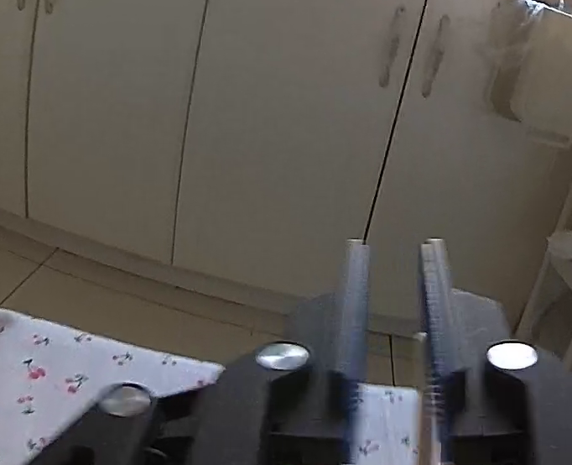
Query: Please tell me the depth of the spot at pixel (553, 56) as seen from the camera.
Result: 66.2 cm
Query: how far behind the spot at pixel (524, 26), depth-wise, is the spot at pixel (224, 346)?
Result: 33.2 cm
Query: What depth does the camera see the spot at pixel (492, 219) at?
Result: 91.7 cm
